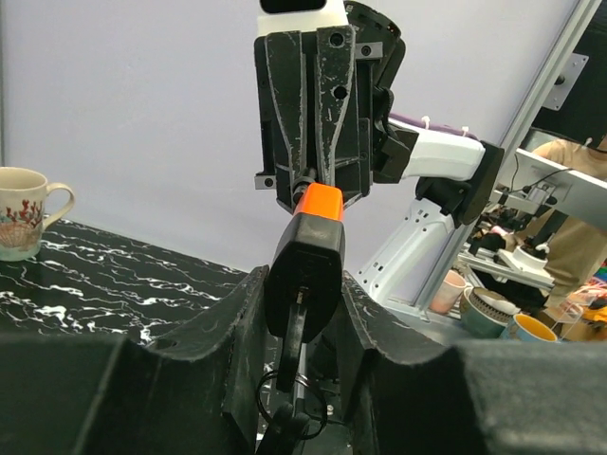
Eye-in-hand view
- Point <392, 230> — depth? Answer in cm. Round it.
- about 86 cm
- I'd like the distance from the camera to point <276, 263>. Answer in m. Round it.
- about 0.12 m
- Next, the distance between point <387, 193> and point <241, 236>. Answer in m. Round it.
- about 0.35 m
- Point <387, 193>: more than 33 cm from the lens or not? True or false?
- true
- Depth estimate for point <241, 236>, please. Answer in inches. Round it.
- about 34 in
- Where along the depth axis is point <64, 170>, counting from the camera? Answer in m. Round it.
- about 0.81 m
